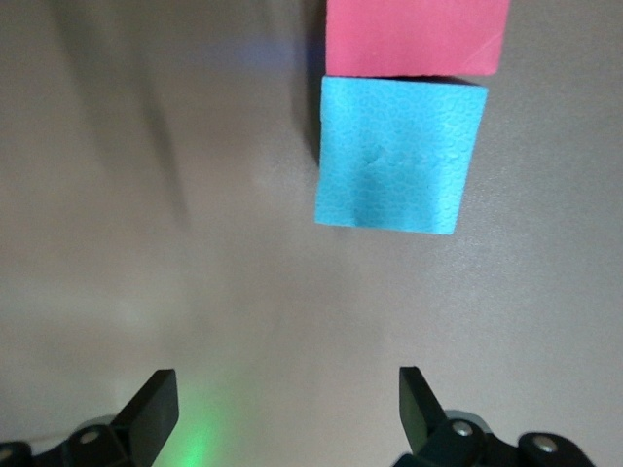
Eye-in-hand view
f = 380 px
In a per-half count of items, which half's total, right or left, does the red block near 416,37 not add to?
Left

If this photo were cropped to just its left half, would most of the red block near 416,37 survive the crop?
No

